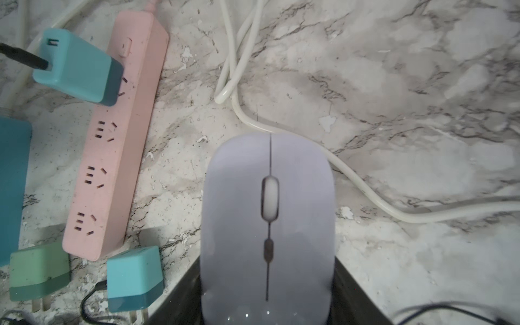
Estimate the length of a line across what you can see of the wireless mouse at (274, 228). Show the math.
Real size ≈ 5.1 cm
Opposite edges: (201, 228), (334, 229)
Apparent size = √((334 - 201)² + (229 - 228)²) = 133 px
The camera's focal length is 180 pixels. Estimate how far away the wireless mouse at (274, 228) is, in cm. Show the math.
Depth = focal length × real size / apparent size = 180 × 5.1 / 133 = 6.9 cm
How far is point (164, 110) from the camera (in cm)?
19.8
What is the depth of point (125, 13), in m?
0.182
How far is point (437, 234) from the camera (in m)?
0.155
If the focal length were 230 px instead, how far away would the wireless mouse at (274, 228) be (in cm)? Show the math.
Depth = focal length × real size / apparent size = 230 × 5.1 / 133 = 8.8 cm
